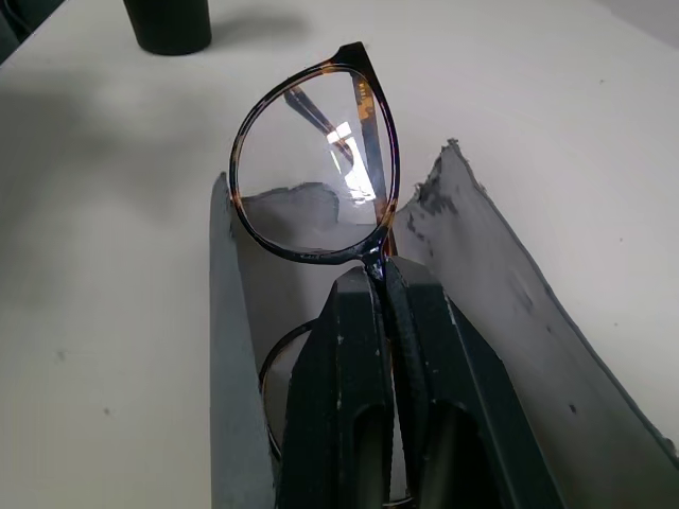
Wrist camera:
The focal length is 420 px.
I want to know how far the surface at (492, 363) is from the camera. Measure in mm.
About 66 mm.
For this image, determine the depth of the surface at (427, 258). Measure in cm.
17.2 cm or so.
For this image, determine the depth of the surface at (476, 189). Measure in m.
It's about 0.176 m away.
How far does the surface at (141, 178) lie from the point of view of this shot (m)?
It's roughly 0.219 m from the lens.
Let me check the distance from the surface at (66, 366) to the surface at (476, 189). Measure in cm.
It comes to 17.2 cm.
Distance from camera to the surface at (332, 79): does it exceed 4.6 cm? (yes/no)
yes
